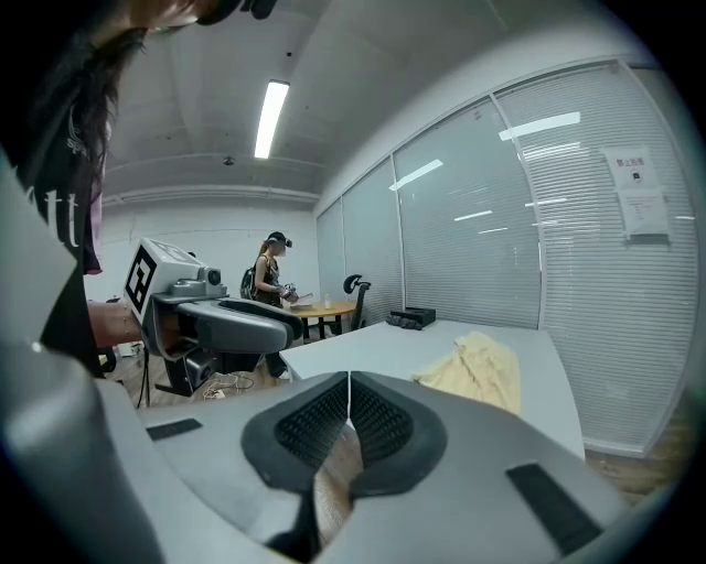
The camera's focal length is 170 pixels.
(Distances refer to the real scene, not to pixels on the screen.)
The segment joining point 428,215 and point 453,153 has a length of 0.54 m.
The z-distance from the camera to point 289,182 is 2.89 m.
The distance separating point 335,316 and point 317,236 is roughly 1.97 m.
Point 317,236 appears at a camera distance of 3.26 m.
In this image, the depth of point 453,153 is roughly 0.96 m.
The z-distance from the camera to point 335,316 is 1.95 m.
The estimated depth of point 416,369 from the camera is 0.52 m.
